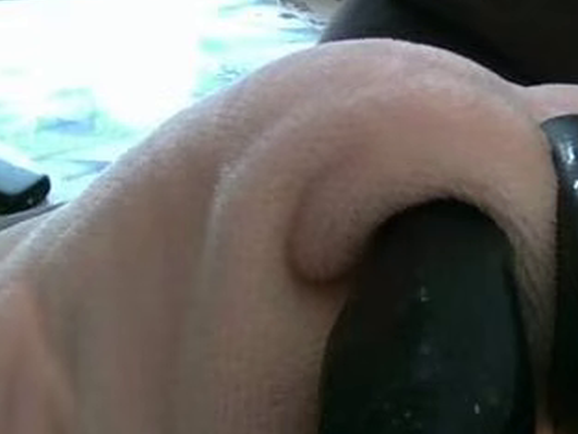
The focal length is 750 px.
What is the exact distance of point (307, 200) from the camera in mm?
72

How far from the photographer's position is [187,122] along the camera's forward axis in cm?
9.4

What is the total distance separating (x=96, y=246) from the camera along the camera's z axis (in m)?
0.10

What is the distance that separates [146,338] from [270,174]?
2.9 centimetres

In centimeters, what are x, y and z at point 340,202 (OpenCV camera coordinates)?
(0.5, -0.1, 7.0)

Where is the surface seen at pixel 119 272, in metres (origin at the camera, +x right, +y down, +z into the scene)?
(-0.021, 0.007, 0.099)

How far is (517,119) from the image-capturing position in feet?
0.24

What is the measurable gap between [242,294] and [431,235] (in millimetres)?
21

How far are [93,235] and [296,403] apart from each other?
0.04 m

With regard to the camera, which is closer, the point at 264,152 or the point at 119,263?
the point at 264,152

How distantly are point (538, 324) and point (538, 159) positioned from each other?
0.053 ft

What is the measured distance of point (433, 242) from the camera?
6.4 cm

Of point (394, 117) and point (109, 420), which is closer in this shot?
point (394, 117)

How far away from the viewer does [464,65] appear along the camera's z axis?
80 millimetres

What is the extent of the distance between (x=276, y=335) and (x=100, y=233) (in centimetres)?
3.7

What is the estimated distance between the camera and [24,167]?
0.95 meters

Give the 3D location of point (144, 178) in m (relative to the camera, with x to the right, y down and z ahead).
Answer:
(-0.018, -0.005, 0.097)

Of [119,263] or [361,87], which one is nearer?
[361,87]

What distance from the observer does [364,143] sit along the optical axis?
0.230 feet

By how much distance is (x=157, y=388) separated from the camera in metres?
0.09
